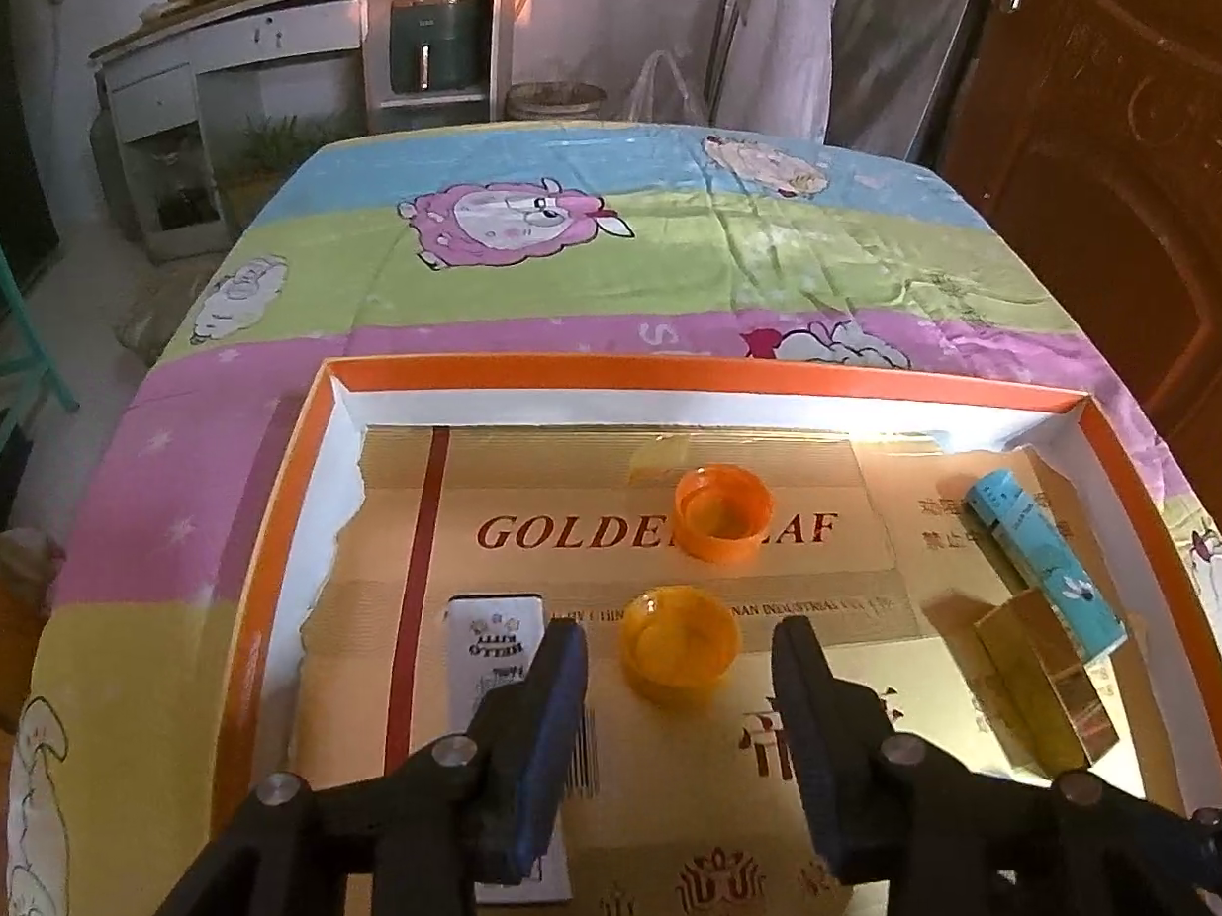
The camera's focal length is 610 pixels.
I'm about to grab the yellow-orange cap. How wide is it?
31 millimeters.
Please identify which of the white lighter located at (494, 646) and the orange-rimmed cardboard tray is nearest the camera.
The white lighter.
Can you tell me whether the yellow-orange cap or the teal lighter located at (1043, 563) is closer to the camera?
The yellow-orange cap.
Checking: how far is the yellow-orange cap located at (679, 646) from the orange-rimmed cardboard tray located at (692, 373)?
88 millimeters.
Give me the range from the camera to the gold box.
147 millimeters.
Measure the straight-line distance from the teal lighter located at (1043, 563) to the gold box located at (1046, 683).
50 millimeters.
